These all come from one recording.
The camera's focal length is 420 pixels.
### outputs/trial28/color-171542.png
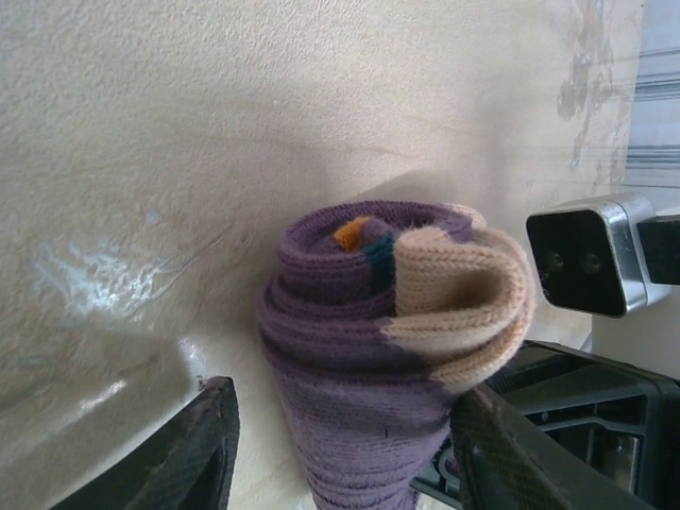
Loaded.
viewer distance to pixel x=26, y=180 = 3 in
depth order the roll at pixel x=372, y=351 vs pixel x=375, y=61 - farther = pixel x=375, y=61
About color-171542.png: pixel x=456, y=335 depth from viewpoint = 3 in
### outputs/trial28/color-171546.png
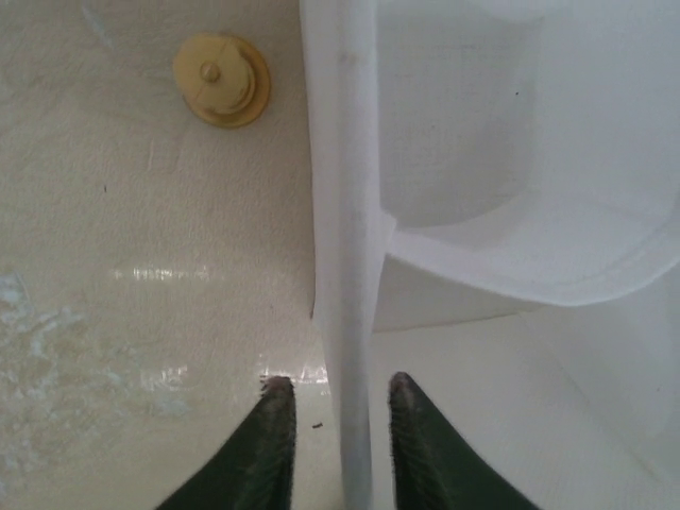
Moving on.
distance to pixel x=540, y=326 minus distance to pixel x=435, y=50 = 2 in
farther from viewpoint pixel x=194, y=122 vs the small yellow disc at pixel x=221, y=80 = pixel x=194, y=122
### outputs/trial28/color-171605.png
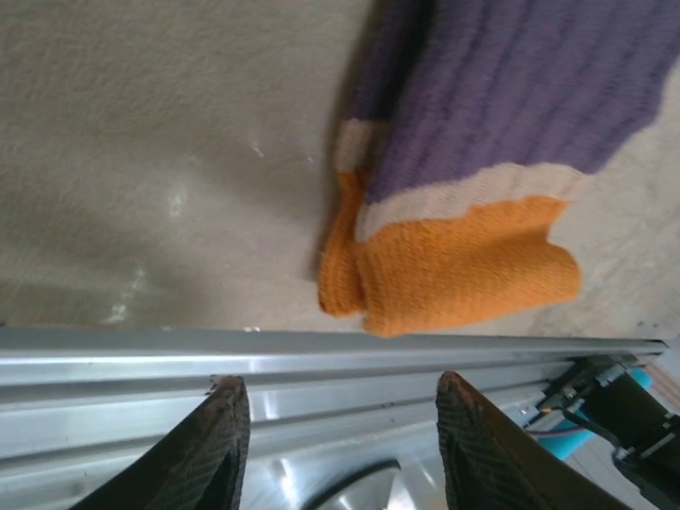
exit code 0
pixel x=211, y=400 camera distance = 3 in
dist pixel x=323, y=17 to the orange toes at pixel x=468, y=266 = 3 in
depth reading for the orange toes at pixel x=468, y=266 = 4 in
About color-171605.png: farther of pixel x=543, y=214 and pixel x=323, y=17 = pixel x=543, y=214
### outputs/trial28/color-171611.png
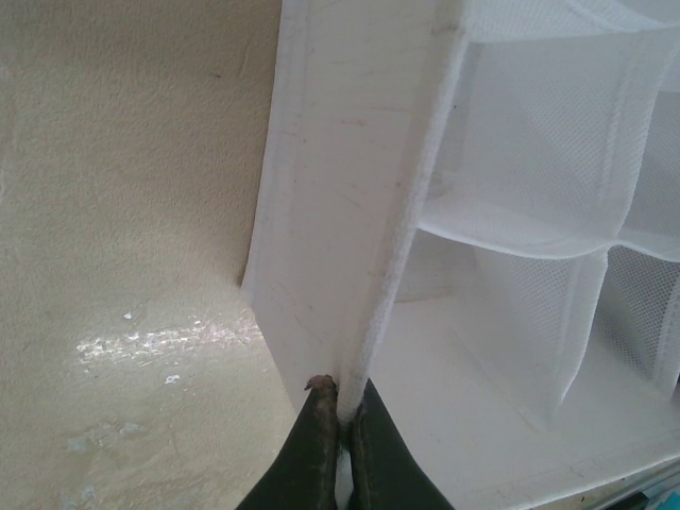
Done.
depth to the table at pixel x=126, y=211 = 6 in
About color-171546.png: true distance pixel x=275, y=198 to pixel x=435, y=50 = 3 in
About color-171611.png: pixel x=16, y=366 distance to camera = 6 in
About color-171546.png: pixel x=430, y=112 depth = 6 in
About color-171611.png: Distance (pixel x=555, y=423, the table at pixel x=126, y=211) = 7 in
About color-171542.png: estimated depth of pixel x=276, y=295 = 4 in
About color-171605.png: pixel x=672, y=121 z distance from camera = 6 in
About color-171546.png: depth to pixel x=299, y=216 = 6 in
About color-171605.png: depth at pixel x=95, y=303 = 3 in
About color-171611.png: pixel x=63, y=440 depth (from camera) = 6 in
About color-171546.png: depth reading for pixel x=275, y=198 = 6 in
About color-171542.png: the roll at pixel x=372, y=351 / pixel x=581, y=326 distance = 16 in
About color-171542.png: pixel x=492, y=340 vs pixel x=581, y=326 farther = pixel x=581, y=326
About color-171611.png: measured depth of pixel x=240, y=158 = 6 in
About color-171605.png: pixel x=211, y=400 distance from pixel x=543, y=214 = 4 in
